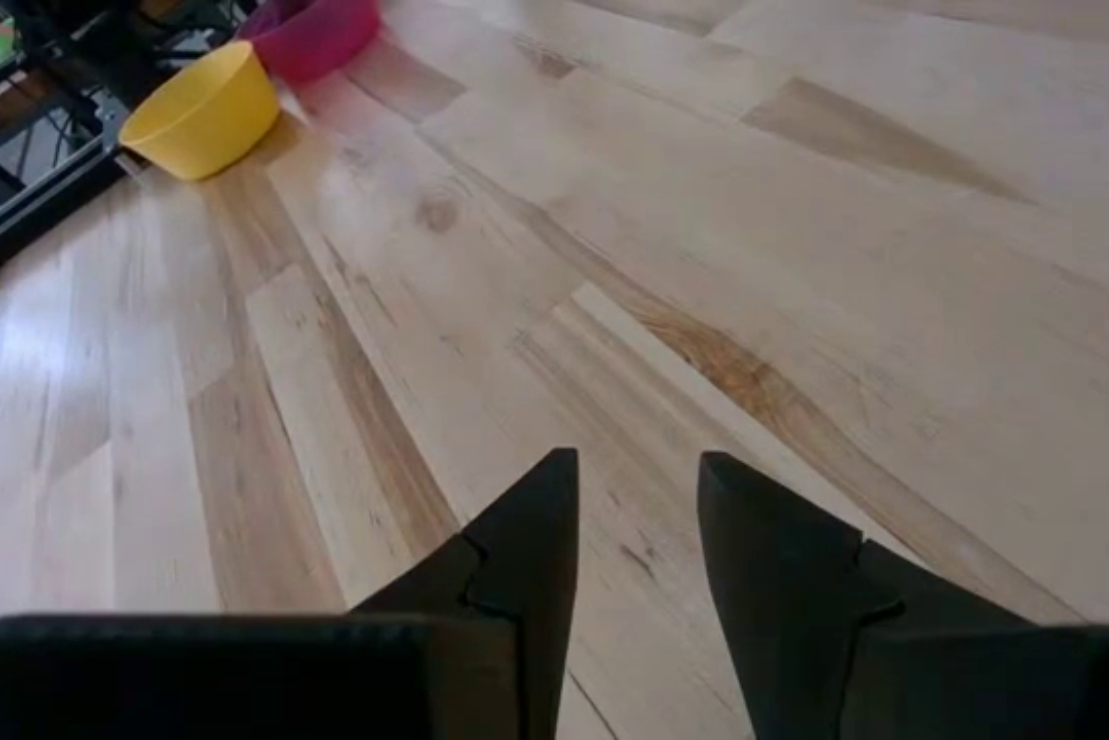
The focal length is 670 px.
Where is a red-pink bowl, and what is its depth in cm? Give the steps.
Pixel: (315, 31)
Endpoints: (249, 43), (370, 43)
Apparent size = 370 - 249 = 121 px
Physical size ≈ 9.4 cm
Depth = focal length × physical size / apparent size = 670 × 9.4 / 121 = 52.0 cm
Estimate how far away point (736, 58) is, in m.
0.319
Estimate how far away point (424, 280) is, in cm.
31.0
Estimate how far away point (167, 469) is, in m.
0.302
